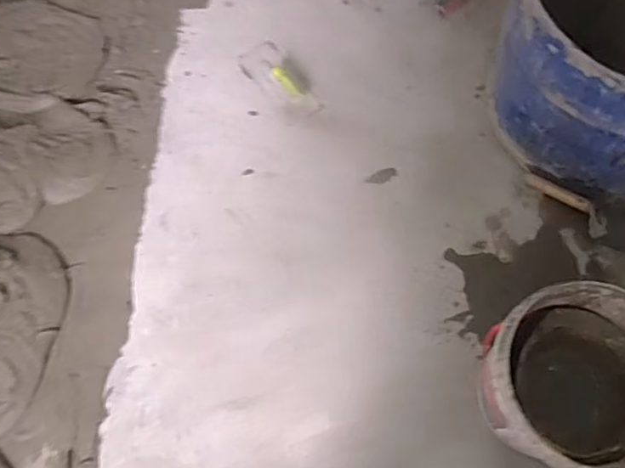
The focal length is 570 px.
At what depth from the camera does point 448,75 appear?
147.5 cm

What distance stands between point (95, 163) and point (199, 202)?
0.27 metres

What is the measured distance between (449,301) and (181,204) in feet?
2.25

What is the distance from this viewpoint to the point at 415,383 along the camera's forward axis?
1.24m

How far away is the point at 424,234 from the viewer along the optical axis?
134.0cm

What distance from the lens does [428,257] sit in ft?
4.34

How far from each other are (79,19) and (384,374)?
1.23 meters

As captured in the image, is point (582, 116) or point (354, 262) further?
point (354, 262)

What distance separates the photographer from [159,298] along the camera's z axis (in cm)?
134.4

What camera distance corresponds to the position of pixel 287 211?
139.9 centimetres

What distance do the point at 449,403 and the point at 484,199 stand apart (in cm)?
49.0

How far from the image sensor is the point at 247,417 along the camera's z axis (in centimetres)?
124.0

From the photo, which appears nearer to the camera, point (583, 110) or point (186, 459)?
point (583, 110)

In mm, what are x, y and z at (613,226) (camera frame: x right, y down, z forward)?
(693, -17, 1237)

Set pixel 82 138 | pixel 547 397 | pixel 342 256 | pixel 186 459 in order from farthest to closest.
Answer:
pixel 82 138 > pixel 342 256 > pixel 186 459 > pixel 547 397

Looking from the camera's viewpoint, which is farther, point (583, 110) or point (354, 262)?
point (354, 262)

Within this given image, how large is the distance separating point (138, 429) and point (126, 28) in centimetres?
103.8

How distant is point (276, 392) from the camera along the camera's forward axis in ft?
4.11

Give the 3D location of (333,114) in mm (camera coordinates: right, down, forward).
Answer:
(58, -312, 1468)

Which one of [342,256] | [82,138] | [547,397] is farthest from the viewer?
[82,138]

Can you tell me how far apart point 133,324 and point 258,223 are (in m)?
0.35

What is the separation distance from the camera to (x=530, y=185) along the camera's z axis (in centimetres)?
134.2

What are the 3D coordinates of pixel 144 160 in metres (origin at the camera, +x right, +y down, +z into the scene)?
(-0.410, -0.184, 1.471)
